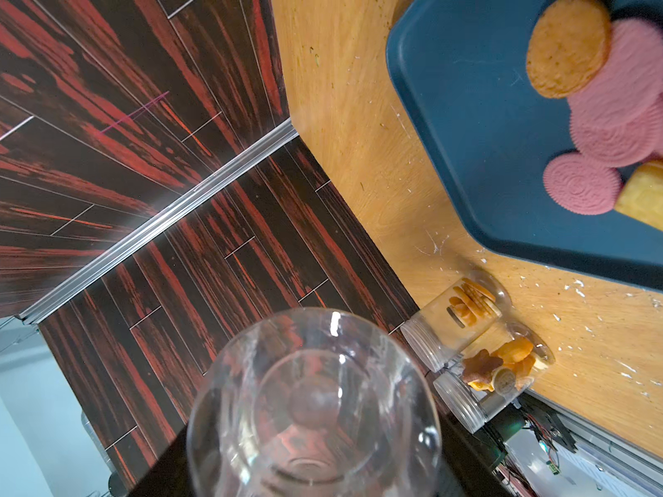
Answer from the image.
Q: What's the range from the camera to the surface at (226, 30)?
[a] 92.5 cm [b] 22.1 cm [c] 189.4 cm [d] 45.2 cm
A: [d]
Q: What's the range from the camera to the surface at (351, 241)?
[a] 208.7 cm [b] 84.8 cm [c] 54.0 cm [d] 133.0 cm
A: [b]
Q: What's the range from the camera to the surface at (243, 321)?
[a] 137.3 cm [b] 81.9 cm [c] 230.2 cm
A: [b]
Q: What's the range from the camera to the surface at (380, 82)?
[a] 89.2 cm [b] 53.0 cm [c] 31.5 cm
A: [c]
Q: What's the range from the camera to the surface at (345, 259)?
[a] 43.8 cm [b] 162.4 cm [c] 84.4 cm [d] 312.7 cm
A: [c]
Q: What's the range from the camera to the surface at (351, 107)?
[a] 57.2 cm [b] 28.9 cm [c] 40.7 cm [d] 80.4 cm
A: [c]
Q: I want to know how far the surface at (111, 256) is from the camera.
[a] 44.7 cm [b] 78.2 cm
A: [b]
